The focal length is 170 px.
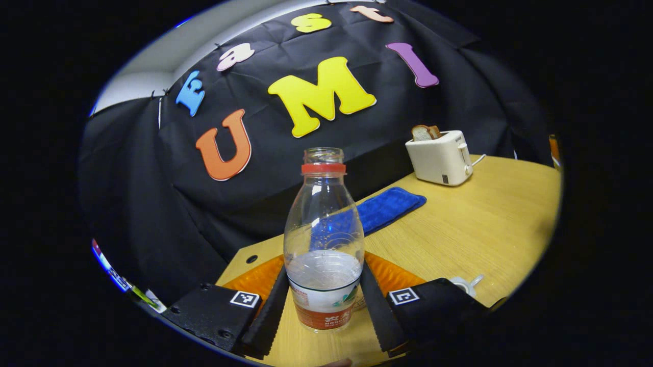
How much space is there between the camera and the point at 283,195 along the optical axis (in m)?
0.600

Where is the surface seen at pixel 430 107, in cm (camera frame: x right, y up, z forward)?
(42.9, 36.6, 48.7)

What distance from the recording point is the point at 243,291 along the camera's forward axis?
6.5cm

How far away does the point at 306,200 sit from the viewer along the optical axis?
0.098 meters

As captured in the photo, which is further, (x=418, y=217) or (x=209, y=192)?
(x=209, y=192)

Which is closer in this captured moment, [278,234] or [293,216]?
[293,216]

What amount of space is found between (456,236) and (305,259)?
309mm

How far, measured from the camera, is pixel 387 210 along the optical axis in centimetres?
42.0

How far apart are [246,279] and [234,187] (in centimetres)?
60.4

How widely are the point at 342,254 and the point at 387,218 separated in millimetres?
336

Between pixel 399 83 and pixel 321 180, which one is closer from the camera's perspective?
pixel 321 180

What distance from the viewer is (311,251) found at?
90mm

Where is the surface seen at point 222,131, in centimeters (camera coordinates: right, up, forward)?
(-44.7, 26.5, 56.2)

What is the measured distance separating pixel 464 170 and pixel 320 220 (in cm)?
47.7

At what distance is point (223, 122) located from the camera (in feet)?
1.823

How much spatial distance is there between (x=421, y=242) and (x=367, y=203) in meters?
0.261

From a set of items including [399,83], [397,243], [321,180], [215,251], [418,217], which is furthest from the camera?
[215,251]

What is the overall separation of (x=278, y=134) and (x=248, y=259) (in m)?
0.544

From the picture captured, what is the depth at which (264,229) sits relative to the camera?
648mm

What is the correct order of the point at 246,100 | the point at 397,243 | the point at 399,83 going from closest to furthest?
the point at 397,243
the point at 399,83
the point at 246,100

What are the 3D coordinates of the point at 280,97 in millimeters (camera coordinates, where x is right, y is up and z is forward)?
(-175, 385, 520)

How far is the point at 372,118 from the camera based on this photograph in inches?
20.52

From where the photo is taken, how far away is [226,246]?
655 millimetres
